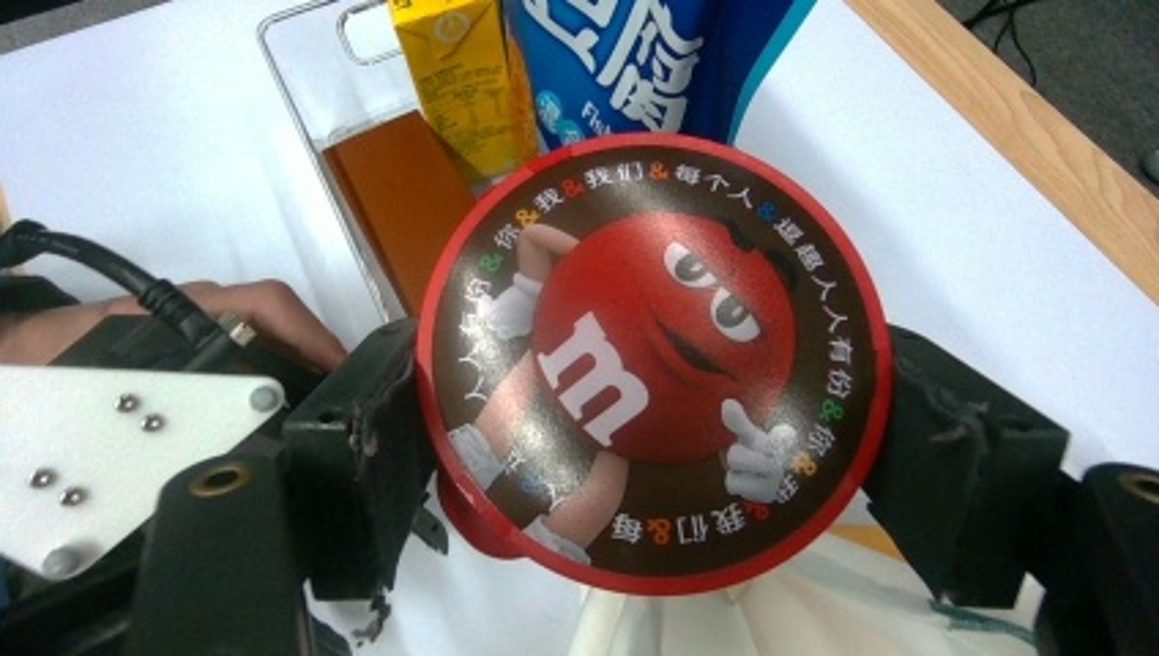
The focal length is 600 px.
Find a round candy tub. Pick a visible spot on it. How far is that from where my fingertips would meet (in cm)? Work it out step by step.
Where the fingertips would meet: pixel (625, 362), depth ≈ 11.2 cm
Round candy tub: pixel (654, 362), depth ≈ 8.3 cm
Forward = object depth − fingertip depth = 8.3 − 11.2 = -2.9 cm
Right of the fingertips ≈ 0.2 cm
Down from the fingertips ≈ -0.2 cm
Distance = √(forward² + right² + down²) = √((-2.9)² + 0.2² + (-0.2)²) = 2.9 cm
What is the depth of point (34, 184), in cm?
32.7
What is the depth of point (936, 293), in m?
0.30
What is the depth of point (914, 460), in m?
0.08
